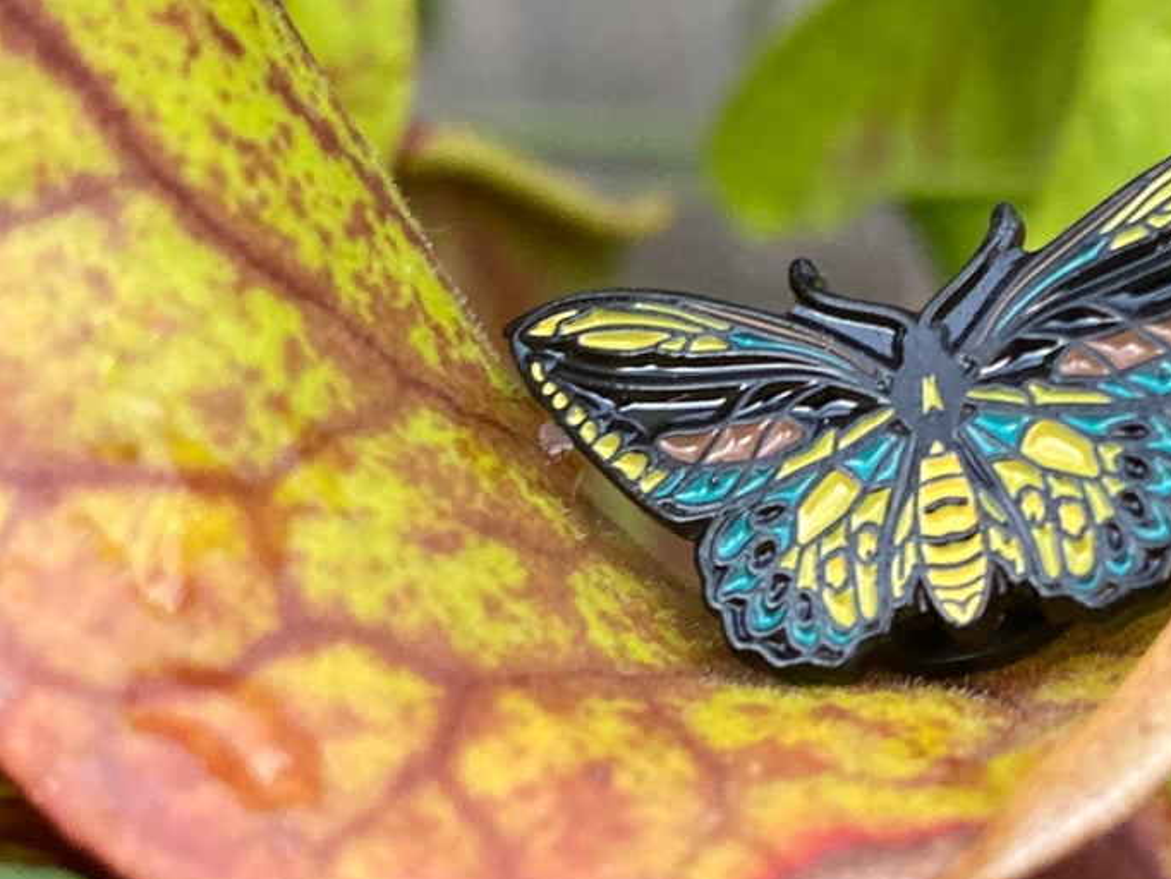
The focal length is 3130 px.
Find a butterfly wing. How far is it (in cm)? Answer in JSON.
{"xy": [694, 395], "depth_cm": 13.8}
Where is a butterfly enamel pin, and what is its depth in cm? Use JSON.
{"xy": [958, 412], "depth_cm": 13.5}
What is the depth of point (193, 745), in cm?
10.9
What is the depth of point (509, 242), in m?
0.222
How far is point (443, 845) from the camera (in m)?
0.110
